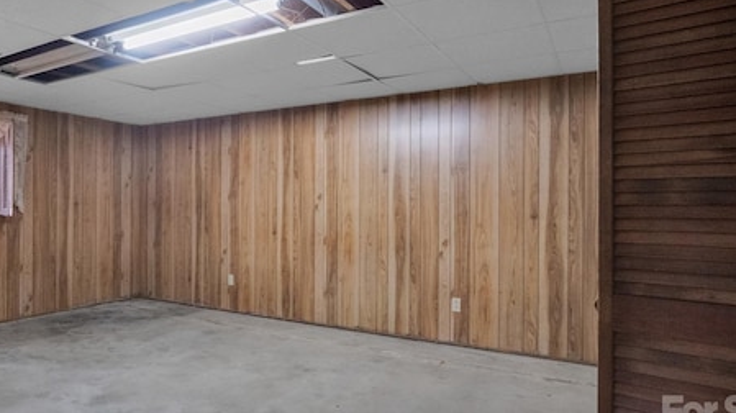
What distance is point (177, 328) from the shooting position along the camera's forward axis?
438 cm

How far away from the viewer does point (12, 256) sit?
4400mm

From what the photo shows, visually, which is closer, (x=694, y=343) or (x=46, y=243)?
(x=694, y=343)

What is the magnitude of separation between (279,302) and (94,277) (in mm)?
2310

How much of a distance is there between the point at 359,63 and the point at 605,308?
2661mm

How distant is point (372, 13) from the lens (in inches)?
99.2

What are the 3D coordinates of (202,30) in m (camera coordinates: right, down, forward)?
(-0.99, -1.05, 2.70)

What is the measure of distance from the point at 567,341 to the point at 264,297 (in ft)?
9.31

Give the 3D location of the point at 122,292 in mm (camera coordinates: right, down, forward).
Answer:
(-3062, 1069, 5592)

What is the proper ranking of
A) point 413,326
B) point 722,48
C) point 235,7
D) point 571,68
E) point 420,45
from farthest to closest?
1. point 413,326
2. point 571,68
3. point 420,45
4. point 235,7
5. point 722,48

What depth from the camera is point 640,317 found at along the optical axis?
104cm

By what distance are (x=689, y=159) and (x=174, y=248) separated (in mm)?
5509

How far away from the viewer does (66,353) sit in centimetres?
347

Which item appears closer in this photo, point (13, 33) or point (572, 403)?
point (13, 33)

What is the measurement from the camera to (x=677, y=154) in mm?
1008

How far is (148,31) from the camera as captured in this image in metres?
2.71

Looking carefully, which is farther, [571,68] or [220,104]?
[220,104]

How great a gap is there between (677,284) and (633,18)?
54 centimetres

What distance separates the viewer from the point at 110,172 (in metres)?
5.42

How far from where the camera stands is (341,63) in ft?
11.0

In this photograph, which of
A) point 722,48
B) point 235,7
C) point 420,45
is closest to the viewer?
point 722,48

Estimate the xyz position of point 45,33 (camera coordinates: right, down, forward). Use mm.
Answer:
(-1879, -1007, 2531)

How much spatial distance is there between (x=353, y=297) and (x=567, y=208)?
1981 millimetres
